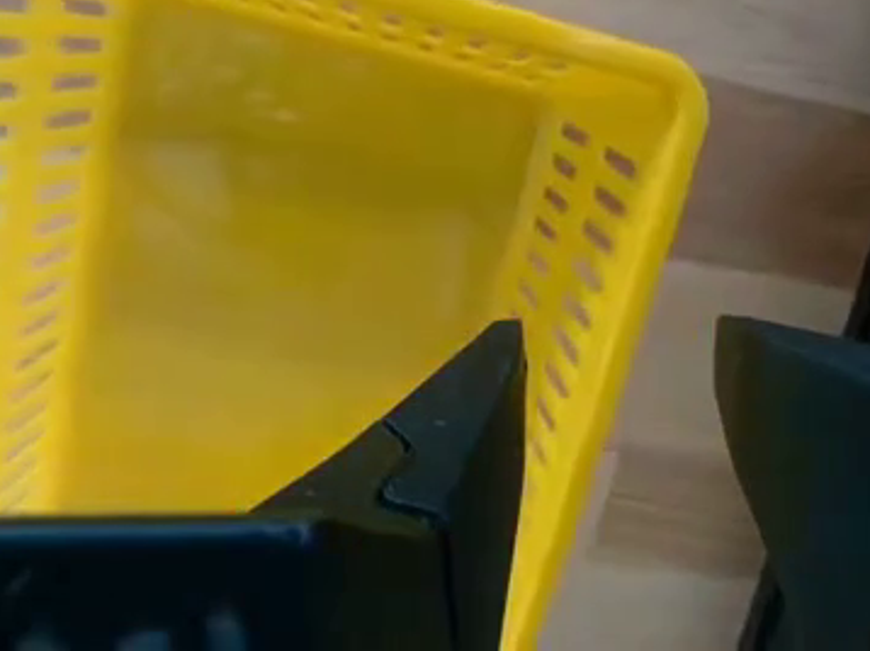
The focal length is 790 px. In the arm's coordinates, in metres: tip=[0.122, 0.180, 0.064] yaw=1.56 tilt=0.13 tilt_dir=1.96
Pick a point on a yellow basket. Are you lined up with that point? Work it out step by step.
Yellow basket: pixel (236, 161)
Where the gripper would land: (563, 203)
Offset right in the image ≈ -0.072 m
Offset up in the image ≈ 0.009 m
Image right, in the arm's axes = (cos(yaw), sin(yaw)) = (cos(1.56), sin(1.56)) = (0.011, 1.000)
Image up, in the arm's axes = (-sin(yaw), cos(yaw)) = (-1.000, 0.011)
Move = offset right × image right + offset up × image up = -0.072 × (0.011, 1.000) + 0.009 × (-1.000, 0.011) = (-0.010, -0.072) m
Goal = tip + move = (0.122, 0.180) + (-0.010, -0.072) = (0.112, 0.108) m
Length of the move = √((-0.010)² + (-0.072)²) = 0.073 m
Lined up (within 0.02 m)? 0.073 ≥ 0.02, so no
